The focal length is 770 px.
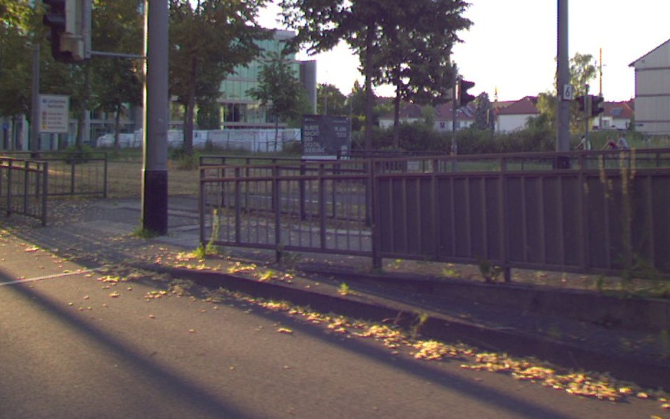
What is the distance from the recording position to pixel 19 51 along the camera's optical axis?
45388 millimetres

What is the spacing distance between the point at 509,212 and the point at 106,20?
3452 centimetres

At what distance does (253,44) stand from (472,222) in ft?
84.2

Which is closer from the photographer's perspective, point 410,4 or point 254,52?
point 410,4

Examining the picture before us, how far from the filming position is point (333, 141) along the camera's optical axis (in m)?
42.7

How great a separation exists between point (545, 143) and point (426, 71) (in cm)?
1228

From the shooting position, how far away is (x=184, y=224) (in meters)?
12.4

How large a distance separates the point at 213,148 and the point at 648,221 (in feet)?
218

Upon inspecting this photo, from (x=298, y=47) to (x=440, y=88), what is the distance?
13.2m

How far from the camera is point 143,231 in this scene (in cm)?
1107

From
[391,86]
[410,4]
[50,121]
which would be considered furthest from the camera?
[50,121]

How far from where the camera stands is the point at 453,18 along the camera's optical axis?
2222 centimetres

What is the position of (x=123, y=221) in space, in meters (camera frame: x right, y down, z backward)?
(-3.42, 0.15, -13.09)

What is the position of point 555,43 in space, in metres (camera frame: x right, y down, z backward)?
(5.43, -3.94, -18.11)

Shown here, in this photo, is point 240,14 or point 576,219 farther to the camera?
point 240,14

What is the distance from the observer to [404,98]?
38.5 meters

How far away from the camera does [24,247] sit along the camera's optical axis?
422 inches

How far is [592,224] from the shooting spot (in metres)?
5.31

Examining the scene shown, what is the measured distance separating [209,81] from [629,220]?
4887 centimetres

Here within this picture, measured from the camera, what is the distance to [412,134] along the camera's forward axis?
52.3 metres

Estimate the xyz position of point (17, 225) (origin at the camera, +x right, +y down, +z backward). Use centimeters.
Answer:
(-491, 20, -1265)

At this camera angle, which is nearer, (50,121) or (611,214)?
(611,214)

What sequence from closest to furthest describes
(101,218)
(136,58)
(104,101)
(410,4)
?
1. (136,58)
2. (101,218)
3. (410,4)
4. (104,101)
